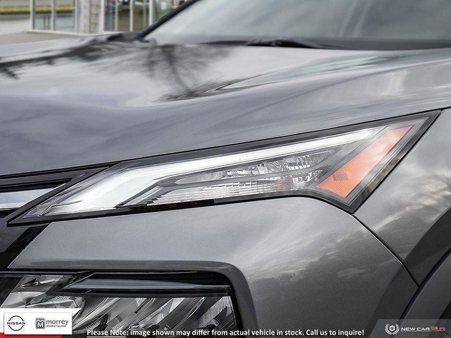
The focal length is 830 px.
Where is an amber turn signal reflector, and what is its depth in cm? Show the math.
Location: (362, 163)
Edge pixels: (329, 191), (411, 125)
Span in the image = √((411 - 329)² + (191 - 125)²) = 105 px
Physical span ≈ 15.3 cm
Depth = focal length × physical span / span in the image = 830 × 15.3 / 105 = 120.9 cm
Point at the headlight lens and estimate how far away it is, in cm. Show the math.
Location: (245, 174)
Edge pixels: (21, 217), (424, 128)
Span in the image = √((424 - 21)² + (217 - 128)²) = 413 px
Physical span ≈ 59.8 cm
Depth = focal length × physical span / span in the image = 830 × 59.8 / 413 = 120.2 cm
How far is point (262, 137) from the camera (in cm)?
120.8
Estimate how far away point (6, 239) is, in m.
1.17
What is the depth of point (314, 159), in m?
1.21
